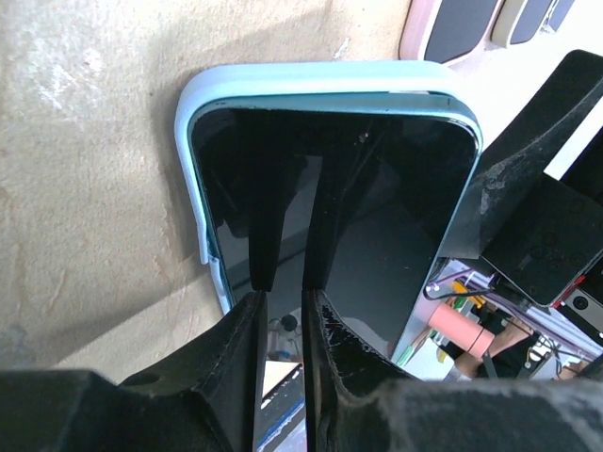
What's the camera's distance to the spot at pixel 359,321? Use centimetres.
Depth: 15.7 cm.
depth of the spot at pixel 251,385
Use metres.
Roughly 0.110 m from the viewpoint.
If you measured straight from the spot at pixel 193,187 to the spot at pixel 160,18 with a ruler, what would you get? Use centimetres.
Looks like 4.1 cm.
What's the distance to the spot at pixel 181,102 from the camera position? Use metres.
Maybe 0.097 m.
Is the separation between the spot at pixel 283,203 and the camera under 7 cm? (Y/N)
N.
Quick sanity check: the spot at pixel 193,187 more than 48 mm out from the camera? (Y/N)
Y.
